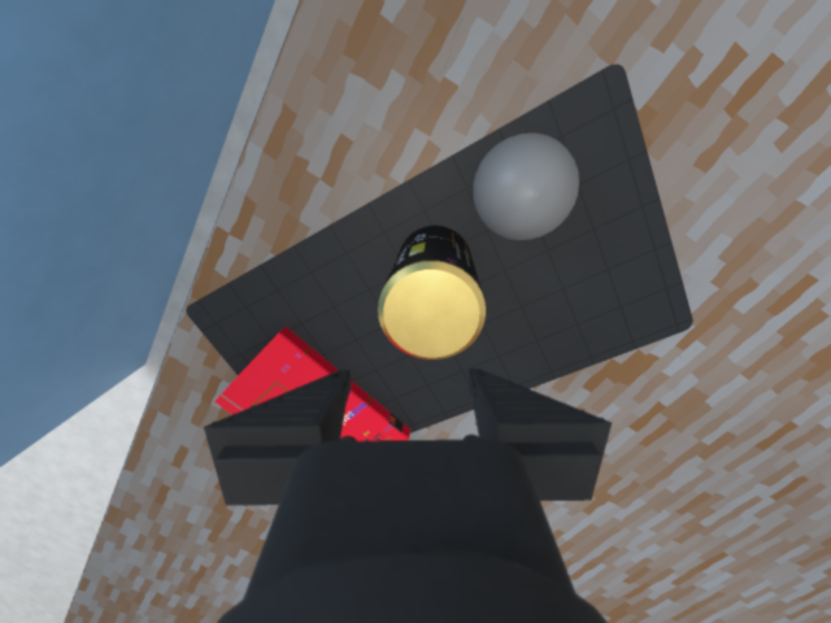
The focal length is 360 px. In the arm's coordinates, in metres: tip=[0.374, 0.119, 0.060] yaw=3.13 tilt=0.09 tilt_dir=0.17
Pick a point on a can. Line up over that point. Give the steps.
Can: at (433, 296)
Spot straight below the gripper: (418, 312)
Offset right in the image: about 0.009 m
Offset up in the image: about 0.011 m
Image right, in the arm's axes = (cos(yaw), sin(yaw)) = (cos(3.13), sin(3.13)) = (-1.000, 0.012)
Image up, in the arm's axes = (-sin(yaw), cos(yaw)) = (-0.012, -1.000)
Move = offset right * image right + offset up * image up = 0.009 * (-1.000, 0.012) + 0.011 * (-0.012, -1.000) = (-0.009, -0.011) m
Goal = tip + move = (0.374, 0.119) + (-0.009, -0.011) = (0.365, 0.108) m
Distance to move = sqrt((-0.009)^2 + (-0.011)^2) = 0.014 m
Lined up before moving (within 0.02 m)? 0.014 < 0.02, so yes
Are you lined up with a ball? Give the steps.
Ball: at (526, 186)
Spot straight below the gripper: (418, 312)
Offset right in the image: about 0.066 m
Offset up in the image: about 0.069 m
Image right, in the arm's axes = (cos(yaw), sin(yaw)) = (cos(3.13), sin(3.13)) = (-1.000, 0.012)
Image up, in the arm's axes = (-sin(yaw), cos(yaw)) = (-0.012, -1.000)
Move = offset right * image right + offset up * image up = 0.066 * (-1.000, 0.012) + 0.069 * (-0.012, -1.000) = (-0.067, -0.068) m
Goal = tip + move = (0.374, 0.119) + (-0.067, -0.068) = (0.307, 0.051) m
Distance to move = sqrt((-0.067)^2 + (-0.068)^2) = 0.095 m
Lined up (within 0.02 m)? 0.095 >= 0.02, so no
